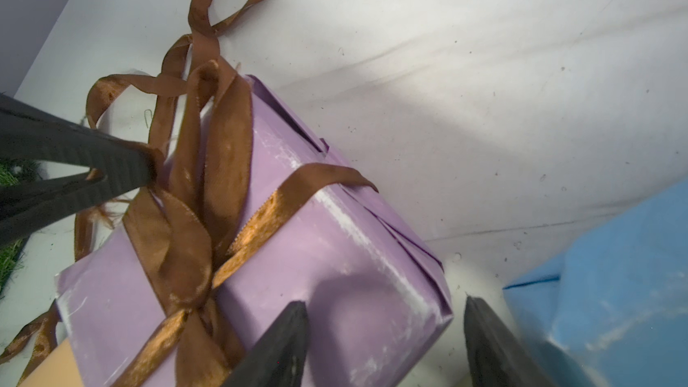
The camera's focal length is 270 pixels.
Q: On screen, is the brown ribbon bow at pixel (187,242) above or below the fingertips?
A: above
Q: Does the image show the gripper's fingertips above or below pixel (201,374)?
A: above
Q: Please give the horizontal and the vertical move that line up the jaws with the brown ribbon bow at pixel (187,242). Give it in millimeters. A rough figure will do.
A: 78 to the left, then 12 up
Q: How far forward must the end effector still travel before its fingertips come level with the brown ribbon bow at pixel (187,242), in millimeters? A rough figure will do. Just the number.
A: 20
